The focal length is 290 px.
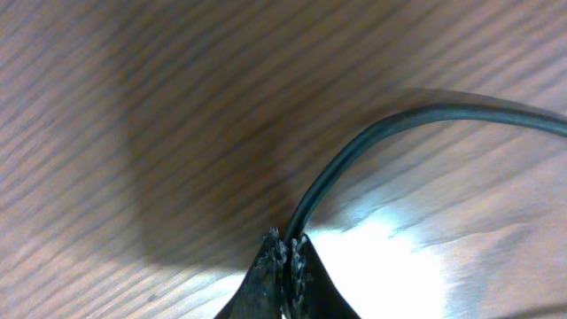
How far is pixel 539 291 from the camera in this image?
0.342ft

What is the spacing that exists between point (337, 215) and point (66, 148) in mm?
89

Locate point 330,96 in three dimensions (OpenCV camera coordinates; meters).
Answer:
(0.015, -0.019, 0.086)

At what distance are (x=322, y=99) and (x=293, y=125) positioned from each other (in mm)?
12

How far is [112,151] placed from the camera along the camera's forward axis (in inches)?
3.53

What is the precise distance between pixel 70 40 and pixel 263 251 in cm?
8.3

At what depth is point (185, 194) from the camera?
0.306 feet

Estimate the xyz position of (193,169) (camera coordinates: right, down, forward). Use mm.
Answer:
(-28, 4, 91)

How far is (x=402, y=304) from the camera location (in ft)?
0.344

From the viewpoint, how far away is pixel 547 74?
0.280 ft

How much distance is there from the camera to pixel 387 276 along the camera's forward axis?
4.01 inches

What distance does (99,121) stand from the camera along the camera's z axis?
0.087 metres

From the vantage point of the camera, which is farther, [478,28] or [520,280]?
[520,280]

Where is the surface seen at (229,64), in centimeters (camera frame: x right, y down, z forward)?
(-1.5, -2.7, 8.4)

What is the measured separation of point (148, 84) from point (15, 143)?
4.7 centimetres

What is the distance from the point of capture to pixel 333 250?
9.9cm

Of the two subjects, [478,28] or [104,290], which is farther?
[104,290]

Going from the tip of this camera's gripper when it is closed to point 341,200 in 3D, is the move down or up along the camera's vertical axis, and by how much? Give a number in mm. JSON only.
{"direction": "up", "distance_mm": 21}

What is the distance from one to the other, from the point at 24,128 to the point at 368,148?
10.6cm

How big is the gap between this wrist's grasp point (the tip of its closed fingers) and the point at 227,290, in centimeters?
2.4

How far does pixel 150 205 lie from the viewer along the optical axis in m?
0.094

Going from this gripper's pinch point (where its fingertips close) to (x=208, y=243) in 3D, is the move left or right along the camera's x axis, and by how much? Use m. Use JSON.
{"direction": "left", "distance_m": 0.024}

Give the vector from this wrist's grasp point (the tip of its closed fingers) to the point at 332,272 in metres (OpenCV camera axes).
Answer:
(0.018, 0.005, 0.006)
